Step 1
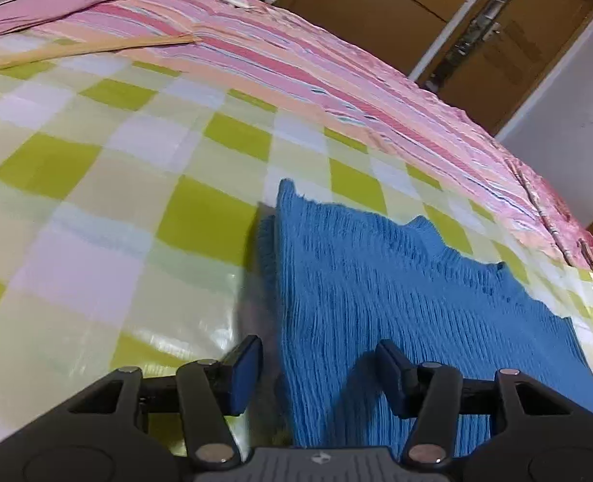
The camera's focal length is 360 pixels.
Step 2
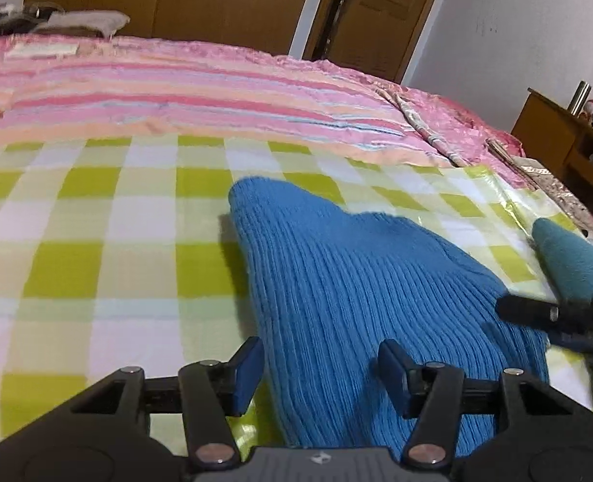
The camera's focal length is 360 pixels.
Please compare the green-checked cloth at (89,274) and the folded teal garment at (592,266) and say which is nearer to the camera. The green-checked cloth
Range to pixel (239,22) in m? Approximately 1.766 meters
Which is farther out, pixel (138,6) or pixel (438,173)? Pixel (138,6)
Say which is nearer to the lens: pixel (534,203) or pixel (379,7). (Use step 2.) Pixel (534,203)
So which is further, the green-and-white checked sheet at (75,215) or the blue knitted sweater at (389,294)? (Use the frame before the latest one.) The blue knitted sweater
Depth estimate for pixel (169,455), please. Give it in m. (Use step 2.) Approximately 0.055 meters
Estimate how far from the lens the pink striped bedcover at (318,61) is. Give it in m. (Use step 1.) Approximately 0.603 meters
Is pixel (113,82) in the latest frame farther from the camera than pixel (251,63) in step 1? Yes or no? Yes
